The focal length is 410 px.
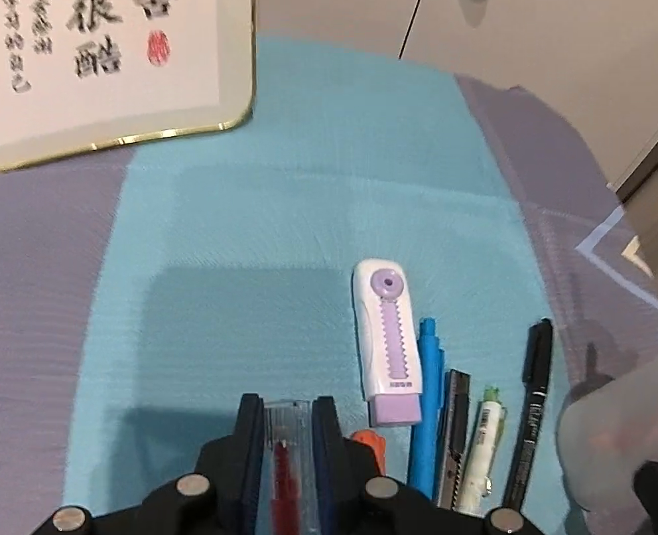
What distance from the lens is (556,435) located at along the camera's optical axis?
0.178m

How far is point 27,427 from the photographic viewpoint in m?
0.126

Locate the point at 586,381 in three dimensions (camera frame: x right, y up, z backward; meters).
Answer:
(0.154, -0.062, -0.200)

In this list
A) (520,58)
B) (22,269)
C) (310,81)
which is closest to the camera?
(22,269)

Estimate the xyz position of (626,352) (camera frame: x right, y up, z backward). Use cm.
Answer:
(20.6, -5.1, -22.1)

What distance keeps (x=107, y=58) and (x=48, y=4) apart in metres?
0.054

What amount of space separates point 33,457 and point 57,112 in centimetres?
18.9

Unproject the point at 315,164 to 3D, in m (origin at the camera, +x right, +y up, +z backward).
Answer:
(-0.008, 0.062, -0.240)

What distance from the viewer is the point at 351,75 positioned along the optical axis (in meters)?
0.315

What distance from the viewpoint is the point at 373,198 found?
0.770ft

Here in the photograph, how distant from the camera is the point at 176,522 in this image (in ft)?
0.199

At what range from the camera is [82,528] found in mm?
54

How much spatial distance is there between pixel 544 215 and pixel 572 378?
124 mm

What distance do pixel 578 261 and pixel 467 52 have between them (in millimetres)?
401

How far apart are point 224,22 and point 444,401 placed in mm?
235

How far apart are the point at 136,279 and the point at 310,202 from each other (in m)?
0.101

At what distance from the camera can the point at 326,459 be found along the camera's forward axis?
86mm

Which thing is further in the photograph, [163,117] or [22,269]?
[163,117]

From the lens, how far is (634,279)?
262 mm

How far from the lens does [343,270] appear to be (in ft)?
0.664

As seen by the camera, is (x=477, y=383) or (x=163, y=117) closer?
(x=477, y=383)

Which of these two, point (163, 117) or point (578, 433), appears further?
point (163, 117)

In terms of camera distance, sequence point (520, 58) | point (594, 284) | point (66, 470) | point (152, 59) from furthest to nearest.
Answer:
point (520, 58) > point (594, 284) > point (152, 59) > point (66, 470)
